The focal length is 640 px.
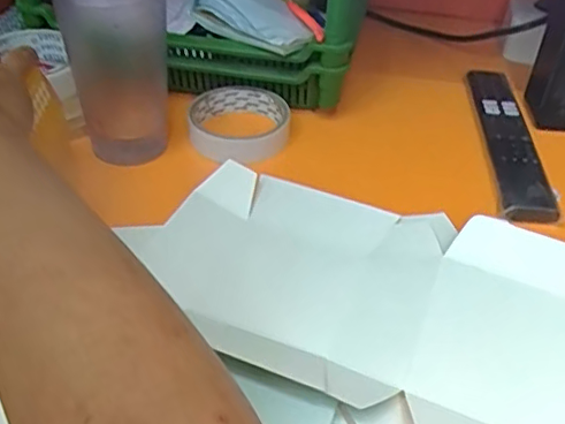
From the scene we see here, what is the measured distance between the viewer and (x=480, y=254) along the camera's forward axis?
41.5cm

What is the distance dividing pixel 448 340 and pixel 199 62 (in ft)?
1.081

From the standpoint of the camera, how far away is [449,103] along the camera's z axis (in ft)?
2.150

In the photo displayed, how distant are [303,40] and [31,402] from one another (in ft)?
1.287

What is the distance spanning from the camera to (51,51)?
1.873 ft

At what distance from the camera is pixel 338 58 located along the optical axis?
54.0cm

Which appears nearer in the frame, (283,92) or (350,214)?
(350,214)

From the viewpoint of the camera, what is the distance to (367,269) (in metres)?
0.421

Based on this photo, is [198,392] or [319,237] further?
[319,237]

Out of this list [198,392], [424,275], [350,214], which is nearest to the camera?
[198,392]

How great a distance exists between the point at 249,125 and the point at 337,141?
0.082 meters

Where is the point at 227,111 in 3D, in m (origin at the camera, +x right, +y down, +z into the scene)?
(-0.050, -0.091, 0.576)

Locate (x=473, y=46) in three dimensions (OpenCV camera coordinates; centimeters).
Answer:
(20.5, -17.7, 68.4)

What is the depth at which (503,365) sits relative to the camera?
363mm

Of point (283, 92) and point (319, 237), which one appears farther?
point (283, 92)

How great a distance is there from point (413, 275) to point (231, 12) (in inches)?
10.37

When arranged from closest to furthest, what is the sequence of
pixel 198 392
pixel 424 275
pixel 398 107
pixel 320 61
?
1. pixel 198 392
2. pixel 424 275
3. pixel 320 61
4. pixel 398 107

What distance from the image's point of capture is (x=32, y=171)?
289mm

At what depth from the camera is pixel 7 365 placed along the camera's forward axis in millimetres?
225

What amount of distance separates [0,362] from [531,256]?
31.8cm

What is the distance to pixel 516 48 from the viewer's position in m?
0.679

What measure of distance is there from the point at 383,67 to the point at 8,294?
1.544ft

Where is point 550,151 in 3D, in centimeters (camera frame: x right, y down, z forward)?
(22.6, -5.1, 53.8)
